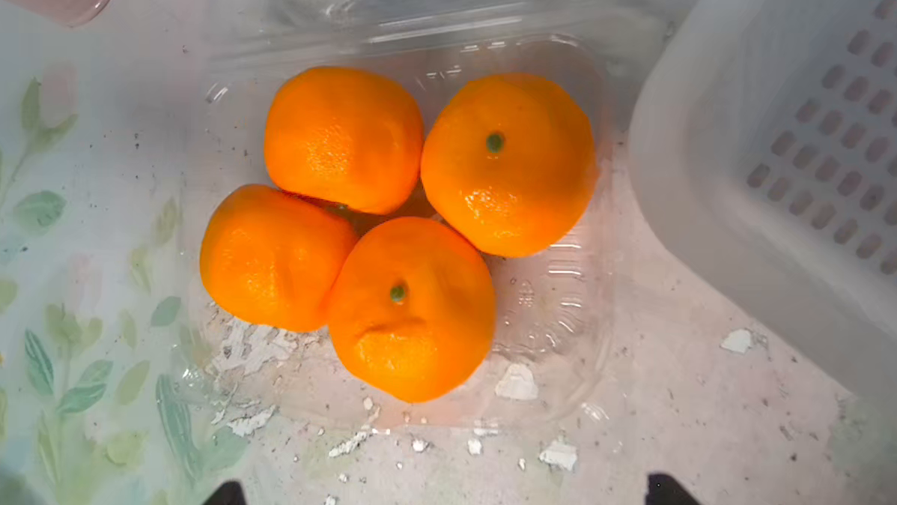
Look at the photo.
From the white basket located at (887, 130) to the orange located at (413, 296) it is 21.1 centimetres.
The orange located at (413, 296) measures 7.1 centimetres across.
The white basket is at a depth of 21.4 centimetres.
